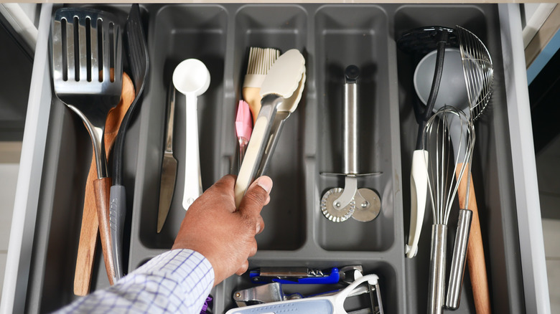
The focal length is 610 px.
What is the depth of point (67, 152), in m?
0.71
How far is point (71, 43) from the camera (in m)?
0.70
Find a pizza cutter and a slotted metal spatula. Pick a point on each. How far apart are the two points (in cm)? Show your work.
Pizza cutter: at (350, 193), depth ≈ 71.5 cm
Slotted metal spatula: at (90, 89), depth ≈ 70.1 cm
Gap across the image ≈ 32.2 cm
Depth gap = 71.5 - 70.1 = 1.4 cm
Total distance = sqrt(gap across the image^2 + depth gap^2) = sqrt(32.2^2 + 1.4^2) = 32.2 cm
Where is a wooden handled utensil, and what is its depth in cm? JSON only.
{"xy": [89, 198], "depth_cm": 69.5}
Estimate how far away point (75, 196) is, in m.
0.71
